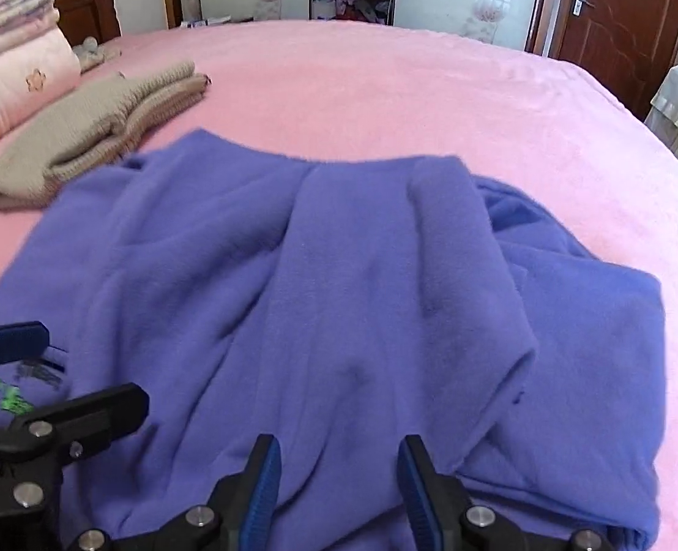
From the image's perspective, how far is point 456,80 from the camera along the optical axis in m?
0.58

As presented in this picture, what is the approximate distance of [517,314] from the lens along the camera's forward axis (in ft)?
0.44

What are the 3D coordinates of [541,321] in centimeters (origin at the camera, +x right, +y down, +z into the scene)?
(11.7, 2.2, 19.3)

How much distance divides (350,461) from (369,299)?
70 mm

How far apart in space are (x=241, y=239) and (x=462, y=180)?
119 millimetres

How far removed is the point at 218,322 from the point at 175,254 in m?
0.04

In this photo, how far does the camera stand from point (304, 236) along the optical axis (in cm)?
18.8

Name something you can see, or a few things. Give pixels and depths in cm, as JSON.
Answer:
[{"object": "folded beige knit sweater", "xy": [104, 128], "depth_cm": 33.0}]

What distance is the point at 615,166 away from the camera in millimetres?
385

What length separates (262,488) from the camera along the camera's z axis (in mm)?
81

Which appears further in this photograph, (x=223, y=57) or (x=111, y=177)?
(x=223, y=57)

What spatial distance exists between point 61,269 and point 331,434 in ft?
0.70

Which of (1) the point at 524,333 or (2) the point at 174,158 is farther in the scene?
(2) the point at 174,158

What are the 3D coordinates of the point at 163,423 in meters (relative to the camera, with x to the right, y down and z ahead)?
(-0.074, 0.059, 0.136)

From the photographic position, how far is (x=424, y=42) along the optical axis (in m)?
0.87

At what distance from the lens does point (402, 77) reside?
0.56 m

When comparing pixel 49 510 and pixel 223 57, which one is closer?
pixel 49 510

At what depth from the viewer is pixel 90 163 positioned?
325 millimetres
